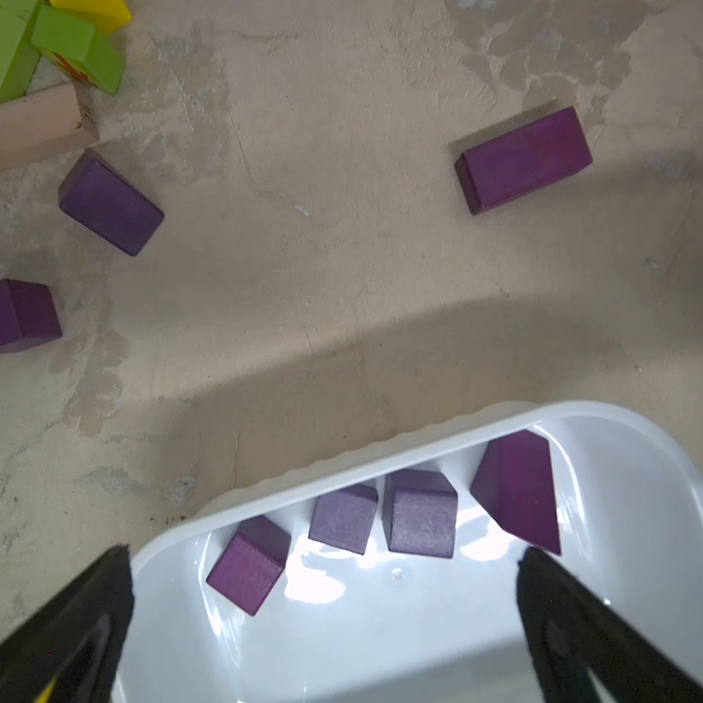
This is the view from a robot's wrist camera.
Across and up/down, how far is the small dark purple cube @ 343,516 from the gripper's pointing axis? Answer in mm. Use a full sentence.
The alignment correction needed for the small dark purple cube @ 343,516 in the end effector's frame is 8 mm to the right and 77 mm down.
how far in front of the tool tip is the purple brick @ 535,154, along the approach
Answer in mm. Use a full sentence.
For the fingertips to be even with the purple brick @ 535,154, the arm must advance 152 mm.
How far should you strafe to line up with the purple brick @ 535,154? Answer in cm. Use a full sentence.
The sideways correction needed to align the end effector with the purple brick @ 535,154 is 10.4 cm to the right.
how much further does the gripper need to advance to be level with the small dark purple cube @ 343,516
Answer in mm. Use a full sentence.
The along-axis distance from the fingertips to the small dark purple cube @ 343,516 works out to 79 mm.
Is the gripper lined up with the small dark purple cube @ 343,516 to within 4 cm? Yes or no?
no
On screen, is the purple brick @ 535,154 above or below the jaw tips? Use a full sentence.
The purple brick @ 535,154 appears above the jaw tips in the picture.
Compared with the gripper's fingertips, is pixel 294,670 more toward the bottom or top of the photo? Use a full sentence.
Pixel 294,670 is nearer the bottom of the photo than the gripper's fingertips.
